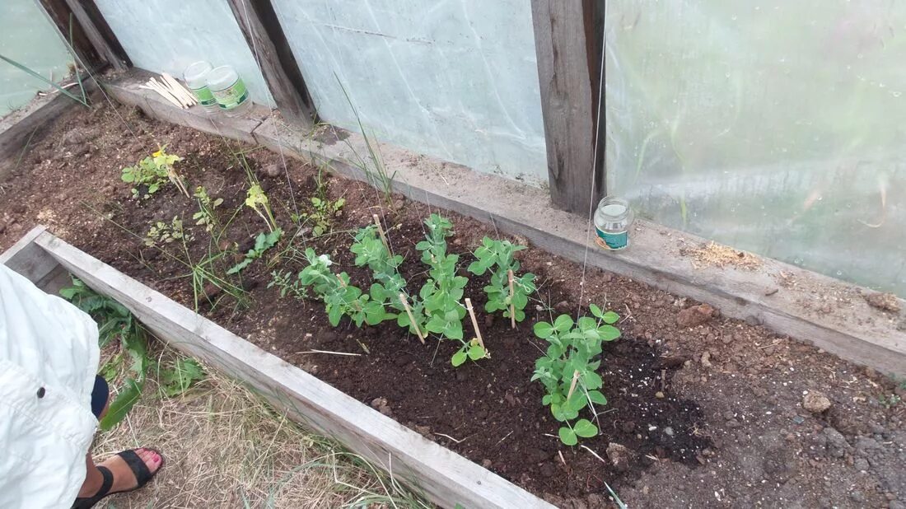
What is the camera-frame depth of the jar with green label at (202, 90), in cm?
268.8
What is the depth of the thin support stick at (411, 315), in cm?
169.9
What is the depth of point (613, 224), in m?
1.739
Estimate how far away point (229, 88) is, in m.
2.617
